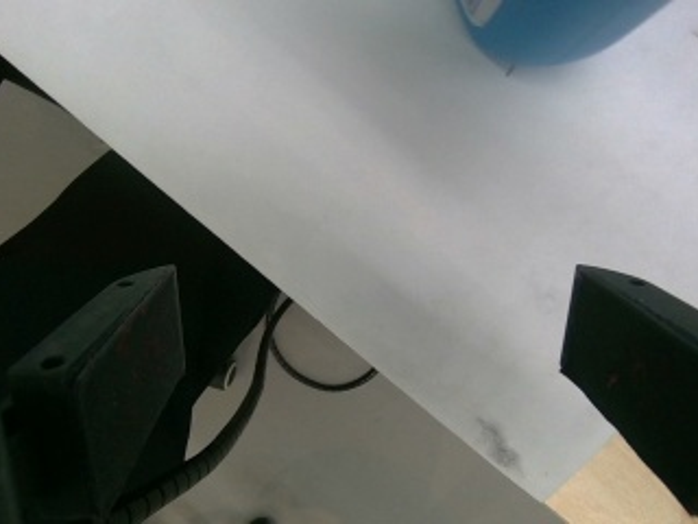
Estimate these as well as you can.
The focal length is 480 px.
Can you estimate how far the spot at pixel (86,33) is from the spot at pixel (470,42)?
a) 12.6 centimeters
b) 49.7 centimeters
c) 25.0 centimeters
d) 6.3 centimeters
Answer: a
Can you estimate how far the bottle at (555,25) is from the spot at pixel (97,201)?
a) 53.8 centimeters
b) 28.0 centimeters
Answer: b
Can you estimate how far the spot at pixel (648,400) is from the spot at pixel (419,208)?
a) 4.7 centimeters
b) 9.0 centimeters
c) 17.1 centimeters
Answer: b
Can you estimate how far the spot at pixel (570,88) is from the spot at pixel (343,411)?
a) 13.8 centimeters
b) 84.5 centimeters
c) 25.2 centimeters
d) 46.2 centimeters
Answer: b
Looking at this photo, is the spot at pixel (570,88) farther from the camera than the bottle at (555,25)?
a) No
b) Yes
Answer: b
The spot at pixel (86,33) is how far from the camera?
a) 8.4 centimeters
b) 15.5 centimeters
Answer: b
